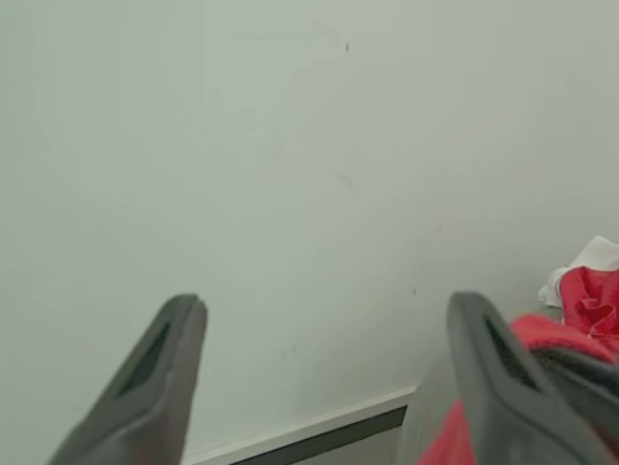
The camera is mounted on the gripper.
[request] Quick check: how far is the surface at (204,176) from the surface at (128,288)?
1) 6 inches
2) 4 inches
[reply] 1
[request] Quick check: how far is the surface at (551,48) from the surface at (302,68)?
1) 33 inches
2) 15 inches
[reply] 2
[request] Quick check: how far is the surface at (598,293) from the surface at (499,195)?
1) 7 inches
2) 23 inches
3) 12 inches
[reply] 3
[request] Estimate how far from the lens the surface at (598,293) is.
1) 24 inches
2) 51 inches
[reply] 1
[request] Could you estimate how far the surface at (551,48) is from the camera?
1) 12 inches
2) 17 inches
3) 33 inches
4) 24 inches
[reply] 3
